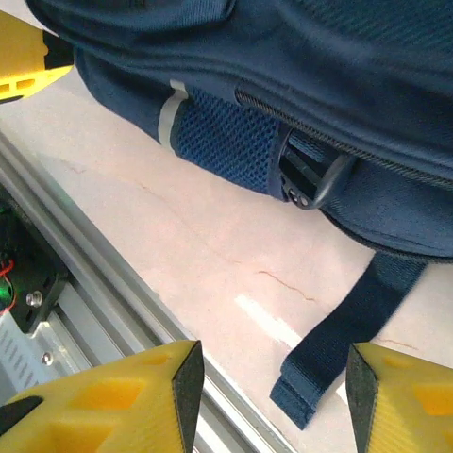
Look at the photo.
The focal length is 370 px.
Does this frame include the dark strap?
Yes.
